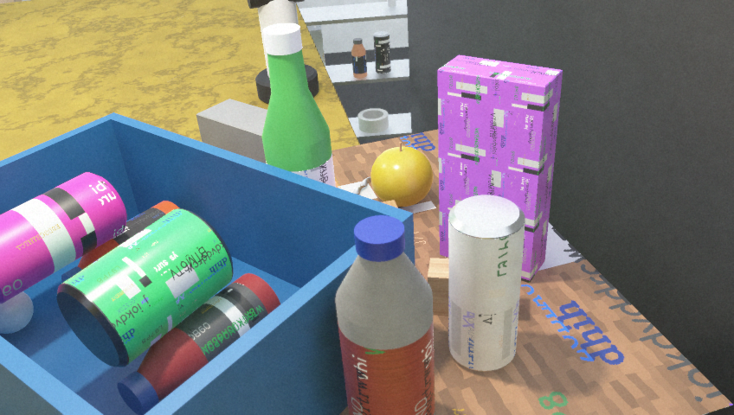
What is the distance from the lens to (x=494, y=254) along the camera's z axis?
0.45 m

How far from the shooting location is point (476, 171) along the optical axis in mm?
575

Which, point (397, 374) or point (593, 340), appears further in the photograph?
point (593, 340)

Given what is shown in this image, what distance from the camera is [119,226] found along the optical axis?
58.6 centimetres

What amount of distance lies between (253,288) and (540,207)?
9.97 inches

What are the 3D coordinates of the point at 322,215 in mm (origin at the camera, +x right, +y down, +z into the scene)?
(-37, 7, 543)

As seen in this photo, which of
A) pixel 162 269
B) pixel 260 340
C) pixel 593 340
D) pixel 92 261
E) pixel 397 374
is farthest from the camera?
pixel 92 261

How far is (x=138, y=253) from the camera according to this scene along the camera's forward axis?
475 millimetres

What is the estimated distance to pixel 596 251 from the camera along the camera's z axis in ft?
3.28

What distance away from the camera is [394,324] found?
394 mm

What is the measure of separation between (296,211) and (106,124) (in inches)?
10.12

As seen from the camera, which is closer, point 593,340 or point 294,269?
point 593,340

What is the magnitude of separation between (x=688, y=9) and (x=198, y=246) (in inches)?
22.30

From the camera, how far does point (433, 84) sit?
175.7 cm

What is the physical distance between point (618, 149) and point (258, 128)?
481 mm

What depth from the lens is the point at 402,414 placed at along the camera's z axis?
1.429ft

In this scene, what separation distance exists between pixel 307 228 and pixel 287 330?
0.545ft

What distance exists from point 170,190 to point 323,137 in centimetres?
20.0

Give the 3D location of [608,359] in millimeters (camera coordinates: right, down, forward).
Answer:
(190, 119, 518)

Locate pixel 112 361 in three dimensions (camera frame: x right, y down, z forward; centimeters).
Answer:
(-18.2, 11.0, 47.2)

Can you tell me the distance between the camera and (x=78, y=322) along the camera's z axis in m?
0.47

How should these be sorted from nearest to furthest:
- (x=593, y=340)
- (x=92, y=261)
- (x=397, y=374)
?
(x=397, y=374) → (x=593, y=340) → (x=92, y=261)
